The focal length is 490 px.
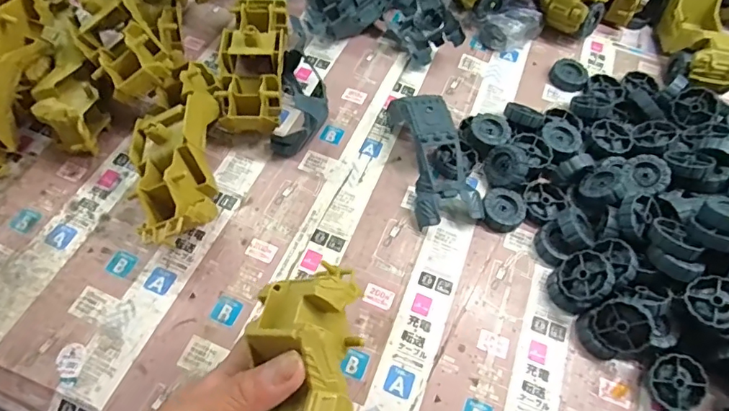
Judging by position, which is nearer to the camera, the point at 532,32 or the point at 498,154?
the point at 498,154

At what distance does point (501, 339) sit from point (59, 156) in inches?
16.43

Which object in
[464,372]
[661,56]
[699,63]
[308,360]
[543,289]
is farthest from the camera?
[661,56]

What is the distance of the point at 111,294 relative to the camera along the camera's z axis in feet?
1.24

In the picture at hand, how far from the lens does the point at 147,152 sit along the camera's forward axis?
1.309 feet

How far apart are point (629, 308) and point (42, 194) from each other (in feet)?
1.60

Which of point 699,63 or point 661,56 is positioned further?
point 661,56

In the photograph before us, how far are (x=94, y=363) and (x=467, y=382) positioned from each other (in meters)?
0.27

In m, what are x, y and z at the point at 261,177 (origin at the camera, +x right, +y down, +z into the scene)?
(-0.093, -0.025, 0.440)

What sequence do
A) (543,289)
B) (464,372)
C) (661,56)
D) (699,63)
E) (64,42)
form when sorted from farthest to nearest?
(661,56), (699,63), (64,42), (543,289), (464,372)

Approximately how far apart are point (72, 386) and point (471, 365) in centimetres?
28.7

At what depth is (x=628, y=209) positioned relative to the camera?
0.39m

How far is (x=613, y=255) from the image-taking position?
15.34 inches

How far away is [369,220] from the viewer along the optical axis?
0.42 m

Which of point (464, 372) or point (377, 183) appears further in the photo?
point (377, 183)

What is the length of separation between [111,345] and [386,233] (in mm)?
226

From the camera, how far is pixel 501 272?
412 millimetres

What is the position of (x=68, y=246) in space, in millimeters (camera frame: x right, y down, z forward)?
(-241, 33, 398)

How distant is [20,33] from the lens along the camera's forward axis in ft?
1.36

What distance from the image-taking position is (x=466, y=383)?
0.36 m

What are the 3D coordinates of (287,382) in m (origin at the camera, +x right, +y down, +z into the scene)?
(-0.039, 0.089, 0.245)

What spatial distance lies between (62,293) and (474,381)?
1.053ft

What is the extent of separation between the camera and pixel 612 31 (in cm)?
58.7
